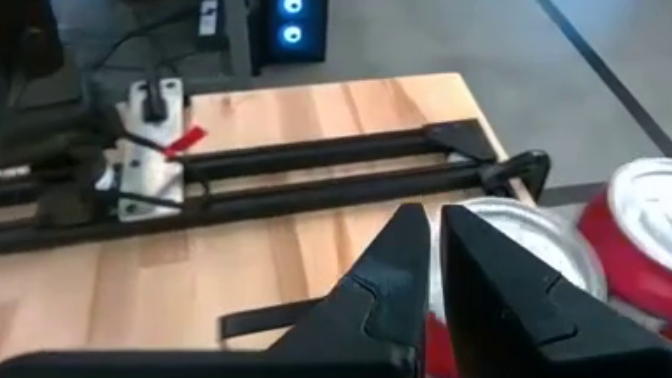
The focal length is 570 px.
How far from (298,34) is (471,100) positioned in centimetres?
141.8

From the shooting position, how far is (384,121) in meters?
0.615

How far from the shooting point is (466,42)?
2207 mm

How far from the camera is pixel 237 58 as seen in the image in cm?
158.6

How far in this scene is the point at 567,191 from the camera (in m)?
1.657

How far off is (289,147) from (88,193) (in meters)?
0.179

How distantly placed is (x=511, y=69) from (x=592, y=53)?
38.8cm

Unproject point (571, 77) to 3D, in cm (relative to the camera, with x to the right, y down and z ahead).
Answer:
(89.8, -42.2, 206.1)

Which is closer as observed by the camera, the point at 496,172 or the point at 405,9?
the point at 496,172

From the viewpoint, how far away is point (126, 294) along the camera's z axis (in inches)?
18.61

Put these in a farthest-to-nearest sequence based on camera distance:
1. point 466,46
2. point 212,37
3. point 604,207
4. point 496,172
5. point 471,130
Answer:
point 466,46, point 212,37, point 471,130, point 496,172, point 604,207

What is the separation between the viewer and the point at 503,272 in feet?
0.252

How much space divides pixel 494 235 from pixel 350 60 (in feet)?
6.784

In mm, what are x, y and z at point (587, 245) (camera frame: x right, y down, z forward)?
(76, 17, 168)

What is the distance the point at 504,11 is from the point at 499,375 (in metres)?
2.563

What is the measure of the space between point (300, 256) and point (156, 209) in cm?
12.9

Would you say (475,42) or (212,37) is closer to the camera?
(212,37)

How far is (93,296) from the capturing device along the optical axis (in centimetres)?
47.2

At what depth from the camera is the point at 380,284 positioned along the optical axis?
0.074 metres

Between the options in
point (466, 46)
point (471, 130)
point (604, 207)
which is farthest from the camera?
point (466, 46)

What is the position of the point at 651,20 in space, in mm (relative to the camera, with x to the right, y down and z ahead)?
(1418, -754, 2363)

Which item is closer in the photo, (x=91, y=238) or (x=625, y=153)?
(x=91, y=238)

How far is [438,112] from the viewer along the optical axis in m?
0.625
